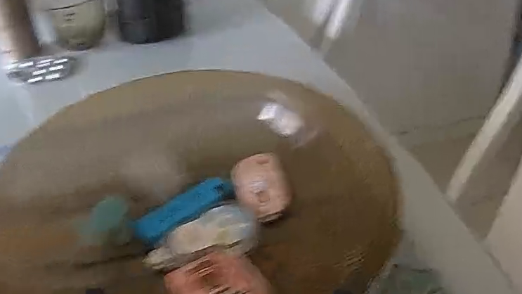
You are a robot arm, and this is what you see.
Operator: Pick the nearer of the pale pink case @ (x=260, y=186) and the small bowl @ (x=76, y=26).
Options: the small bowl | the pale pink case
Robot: the pale pink case
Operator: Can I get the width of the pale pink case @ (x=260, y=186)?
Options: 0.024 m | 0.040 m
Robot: 0.040 m
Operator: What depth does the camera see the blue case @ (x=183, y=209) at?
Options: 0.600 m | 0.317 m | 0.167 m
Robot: 0.317 m
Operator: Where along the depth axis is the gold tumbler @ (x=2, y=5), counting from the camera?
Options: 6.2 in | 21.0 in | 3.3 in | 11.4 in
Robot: 21.0 in
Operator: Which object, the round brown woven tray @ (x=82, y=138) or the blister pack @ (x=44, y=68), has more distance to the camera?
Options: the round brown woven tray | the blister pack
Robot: the blister pack
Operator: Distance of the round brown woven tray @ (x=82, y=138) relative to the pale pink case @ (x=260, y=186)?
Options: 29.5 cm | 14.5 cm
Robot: 14.5 cm
